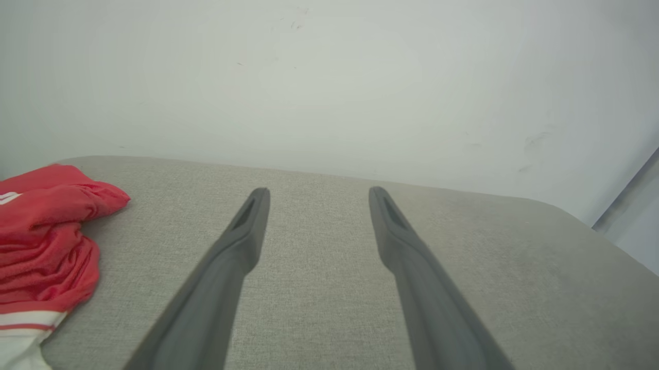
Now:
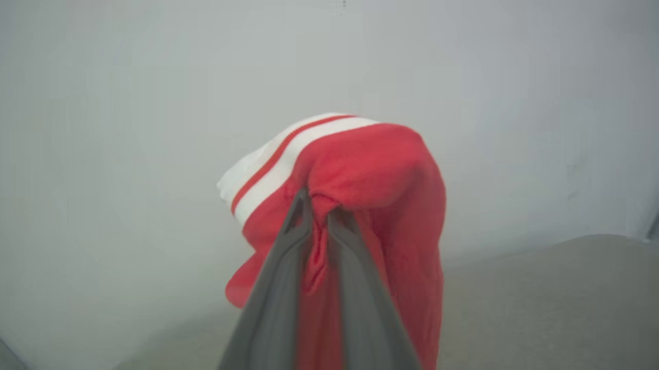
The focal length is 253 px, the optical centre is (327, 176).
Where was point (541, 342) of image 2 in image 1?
[430, 213]
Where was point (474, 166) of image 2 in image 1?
[424, 91]
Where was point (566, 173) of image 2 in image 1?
[501, 127]
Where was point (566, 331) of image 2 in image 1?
[453, 214]
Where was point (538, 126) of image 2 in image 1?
[487, 72]
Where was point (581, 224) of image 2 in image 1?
[503, 181]
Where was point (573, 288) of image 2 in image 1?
[473, 200]
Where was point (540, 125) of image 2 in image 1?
[489, 72]
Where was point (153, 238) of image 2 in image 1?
[114, 72]
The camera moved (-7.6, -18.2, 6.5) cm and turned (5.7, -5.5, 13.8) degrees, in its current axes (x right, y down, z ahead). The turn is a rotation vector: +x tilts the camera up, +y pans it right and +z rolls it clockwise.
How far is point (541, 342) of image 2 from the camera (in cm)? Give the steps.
Same point in image 1: (430, 213)
Lens distortion: too large to triangulate
Depth by eye ≈ 33.9 cm
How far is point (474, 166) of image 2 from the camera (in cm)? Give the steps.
Same point in image 1: (424, 91)
Lens distortion: small
Corrected for the turn = (424, 91) rotated by (-5.7, 5.5, -13.8) degrees = (428, 92)
Shift in y = 92 − 166 = -74 px
Pixels from centre = 92 − 176 = -84 px
Depth = (focal length × move down − pixels from centre × move ahead) / shift = (253 × (-18.2) − (-84) × 6.5) / (-74) = (-4604.6 − (-546)) / (-74) = -4058.6 / (-74) = 54.8 cm
